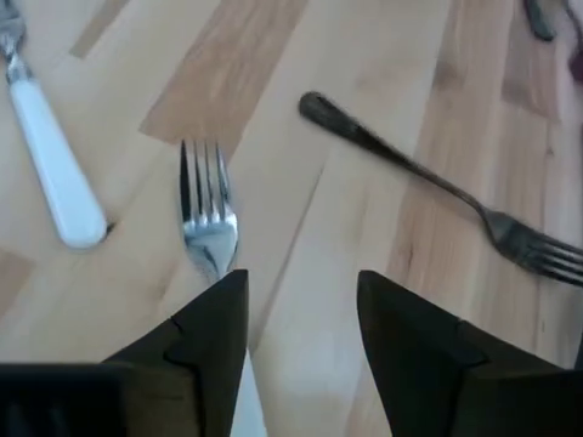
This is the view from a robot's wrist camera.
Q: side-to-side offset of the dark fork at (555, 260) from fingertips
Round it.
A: 13 centimetres to the right.
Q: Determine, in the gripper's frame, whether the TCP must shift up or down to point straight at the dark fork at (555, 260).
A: Down.
